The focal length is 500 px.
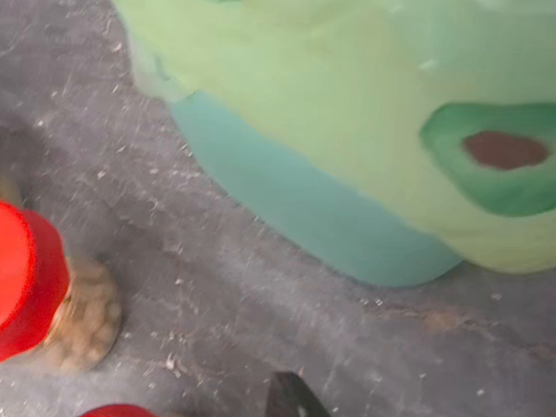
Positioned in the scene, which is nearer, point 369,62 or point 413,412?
point 369,62

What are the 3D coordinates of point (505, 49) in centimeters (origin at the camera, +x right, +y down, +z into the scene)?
(3.4, -2.4, 9.2)

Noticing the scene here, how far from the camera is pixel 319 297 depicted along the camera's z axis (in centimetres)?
33.5

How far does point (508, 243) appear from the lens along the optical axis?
177 mm

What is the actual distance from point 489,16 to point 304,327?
10.20 inches

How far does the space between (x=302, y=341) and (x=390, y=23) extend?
0.826 feet

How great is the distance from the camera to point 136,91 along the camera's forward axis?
0.387 m

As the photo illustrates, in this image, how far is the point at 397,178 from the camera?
5.82 inches

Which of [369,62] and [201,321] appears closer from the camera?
[369,62]

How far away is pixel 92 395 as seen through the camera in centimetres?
31.5

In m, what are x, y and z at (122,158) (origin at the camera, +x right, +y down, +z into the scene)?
(-0.117, -0.035, 0.369)

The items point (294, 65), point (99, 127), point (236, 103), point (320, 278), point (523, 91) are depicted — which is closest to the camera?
point (523, 91)

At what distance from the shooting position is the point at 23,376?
31.8 centimetres

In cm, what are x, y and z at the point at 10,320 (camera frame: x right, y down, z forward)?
(-11.5, 4.8, 20.1)

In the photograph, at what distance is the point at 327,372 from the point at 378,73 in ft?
0.777

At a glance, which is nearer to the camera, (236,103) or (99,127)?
(236,103)

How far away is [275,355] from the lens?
1.061ft

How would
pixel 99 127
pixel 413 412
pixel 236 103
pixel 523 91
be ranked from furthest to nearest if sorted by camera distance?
pixel 99 127 → pixel 413 412 → pixel 236 103 → pixel 523 91

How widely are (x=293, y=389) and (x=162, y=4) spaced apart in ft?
0.328

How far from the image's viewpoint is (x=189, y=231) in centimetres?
34.9

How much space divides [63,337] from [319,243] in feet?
0.494

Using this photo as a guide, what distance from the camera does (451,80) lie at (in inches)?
4.06

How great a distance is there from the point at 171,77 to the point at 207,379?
0.193 metres
